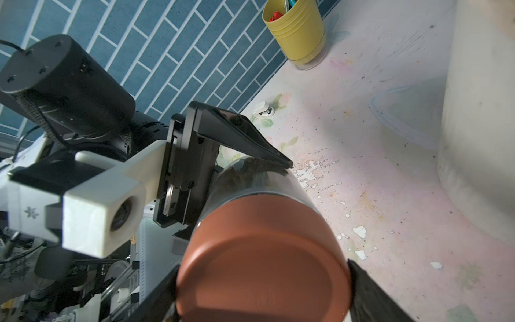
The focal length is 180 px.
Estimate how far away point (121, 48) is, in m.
0.452
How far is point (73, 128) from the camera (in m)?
0.149
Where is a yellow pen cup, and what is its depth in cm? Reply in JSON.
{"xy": [298, 30], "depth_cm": 41.5}
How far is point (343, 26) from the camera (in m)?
0.493
